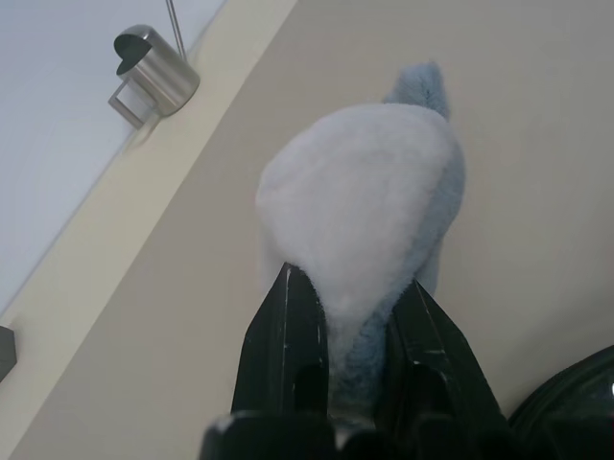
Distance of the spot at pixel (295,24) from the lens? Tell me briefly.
Around 444 mm.
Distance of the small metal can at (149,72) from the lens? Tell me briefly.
Around 455 mm.
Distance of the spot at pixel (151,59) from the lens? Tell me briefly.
Around 451 mm.
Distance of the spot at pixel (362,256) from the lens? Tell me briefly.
Around 71 mm.
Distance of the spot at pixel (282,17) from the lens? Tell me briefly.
Around 441 mm.
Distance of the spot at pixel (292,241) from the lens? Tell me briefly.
Around 80 mm.
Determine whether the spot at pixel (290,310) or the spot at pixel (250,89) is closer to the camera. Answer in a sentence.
The spot at pixel (290,310) is nearer the lens.
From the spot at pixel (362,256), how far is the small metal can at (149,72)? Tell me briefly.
Estimated: 479 mm.
